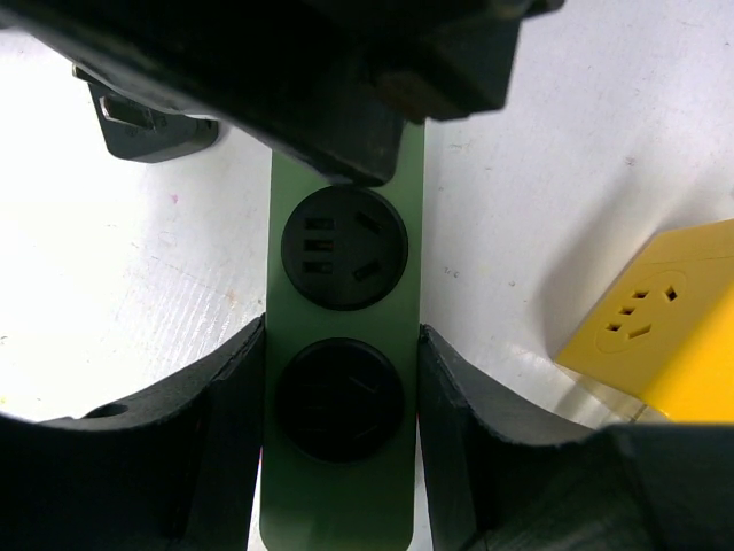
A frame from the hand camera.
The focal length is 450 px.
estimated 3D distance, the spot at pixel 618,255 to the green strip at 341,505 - 125 mm
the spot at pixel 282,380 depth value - 127 mm
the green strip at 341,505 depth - 131 mm
